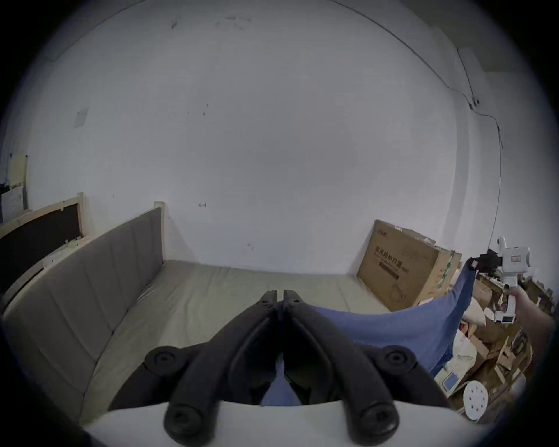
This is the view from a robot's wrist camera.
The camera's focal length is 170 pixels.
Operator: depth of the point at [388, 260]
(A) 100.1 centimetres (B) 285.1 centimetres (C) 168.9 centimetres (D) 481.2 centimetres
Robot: A
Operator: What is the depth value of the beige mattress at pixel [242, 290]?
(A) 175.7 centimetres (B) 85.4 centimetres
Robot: B
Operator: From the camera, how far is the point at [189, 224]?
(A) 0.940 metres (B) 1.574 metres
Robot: A
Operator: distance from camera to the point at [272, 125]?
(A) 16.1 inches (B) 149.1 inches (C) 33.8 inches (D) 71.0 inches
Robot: C
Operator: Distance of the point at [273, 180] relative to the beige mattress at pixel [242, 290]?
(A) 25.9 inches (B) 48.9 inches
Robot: A
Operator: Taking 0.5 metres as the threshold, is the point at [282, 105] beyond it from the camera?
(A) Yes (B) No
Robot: A
